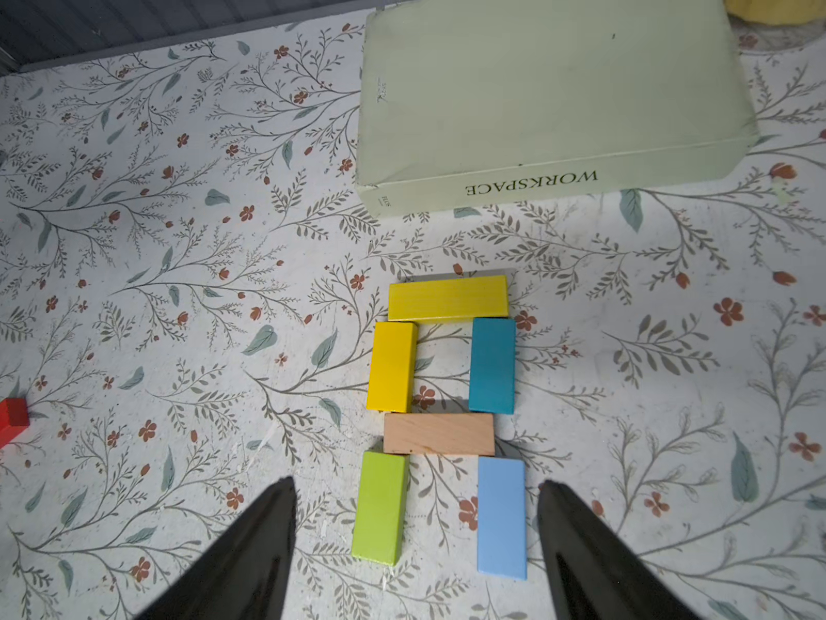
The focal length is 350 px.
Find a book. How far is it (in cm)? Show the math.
Pixel: (546, 91)
Endpoints: (359, 113), (743, 70)
Apparent span = sqrt((743 - 359)^2 + (113 - 70)^2) = 386 px
True span ≈ 27.3 cm
Depth = focal length * true span / apparent span = 350 * 27.3 / 386 = 24.8 cm
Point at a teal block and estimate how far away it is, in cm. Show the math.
Pixel: (492, 364)
Endpoints: (471, 364), (514, 367)
Apparent span = sqrt((514 - 471)^2 + (367 - 364)^2) = 43 px
True span ≈ 3.0 cm
Depth = focal length * true span / apparent span = 350 * 3.0 / 43 = 24.4 cm
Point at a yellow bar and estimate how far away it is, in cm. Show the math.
Pixel: (448, 297)
Endpoints: (389, 304), (507, 295)
Apparent span = sqrt((507 - 389)^2 + (304 - 295)^2) = 118 px
True span ≈ 9.0 cm
Depth = focal length * true span / apparent span = 350 * 9.0 / 118 = 26.7 cm
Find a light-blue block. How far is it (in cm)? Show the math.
Pixel: (502, 518)
Endpoints: (477, 518), (525, 518)
Apparent span = 525 - 477 = 48 px
True span ≈ 2.9 cm
Depth = focal length * true span / apparent span = 350 * 2.9 / 48 = 21.1 cm
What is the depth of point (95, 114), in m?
0.45
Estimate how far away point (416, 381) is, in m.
0.26
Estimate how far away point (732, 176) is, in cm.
25.2
